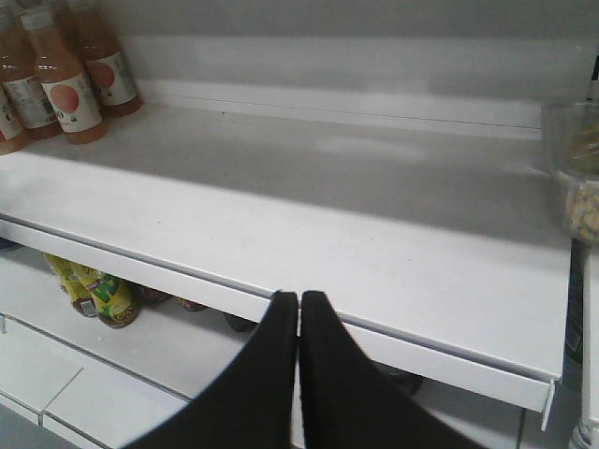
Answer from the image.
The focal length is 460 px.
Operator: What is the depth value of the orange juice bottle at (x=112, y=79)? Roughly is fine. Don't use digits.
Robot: thirty-one inches
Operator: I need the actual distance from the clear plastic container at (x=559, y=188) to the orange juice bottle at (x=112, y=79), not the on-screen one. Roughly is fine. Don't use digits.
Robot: twenty-eight inches
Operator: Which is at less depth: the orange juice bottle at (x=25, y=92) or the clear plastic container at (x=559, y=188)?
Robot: the clear plastic container
